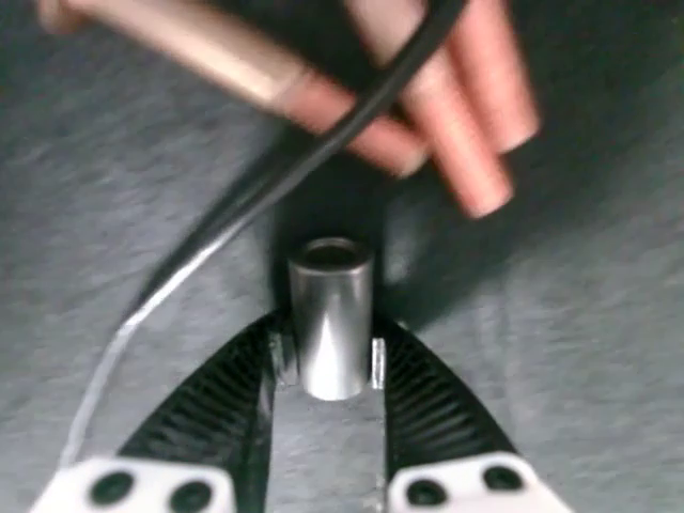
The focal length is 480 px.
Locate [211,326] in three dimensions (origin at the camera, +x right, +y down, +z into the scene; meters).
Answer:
(-0.035, 0.022, 0.135)

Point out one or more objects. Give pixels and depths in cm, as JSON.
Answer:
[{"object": "grey metal sleeve", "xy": [332, 319], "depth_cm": 11.0}, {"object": "bolts", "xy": [366, 136], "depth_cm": 10.4}]

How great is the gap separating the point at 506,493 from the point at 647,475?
0.416 ft

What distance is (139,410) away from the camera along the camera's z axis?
149mm

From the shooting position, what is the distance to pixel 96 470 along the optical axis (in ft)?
0.25

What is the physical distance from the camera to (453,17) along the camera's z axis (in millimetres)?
90

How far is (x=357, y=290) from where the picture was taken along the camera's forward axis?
0.11 metres

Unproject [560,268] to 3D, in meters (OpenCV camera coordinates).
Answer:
(0.059, 0.005, 0.128)

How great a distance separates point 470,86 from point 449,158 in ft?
0.05

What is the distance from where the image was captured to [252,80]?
94 millimetres

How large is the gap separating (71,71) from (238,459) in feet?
0.29

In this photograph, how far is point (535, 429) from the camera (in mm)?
154

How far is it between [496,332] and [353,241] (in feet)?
0.17

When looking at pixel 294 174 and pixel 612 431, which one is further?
pixel 612 431

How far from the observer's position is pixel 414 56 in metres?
0.09

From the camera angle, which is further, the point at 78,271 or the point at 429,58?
the point at 78,271

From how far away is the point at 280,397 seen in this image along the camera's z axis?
5.76 inches
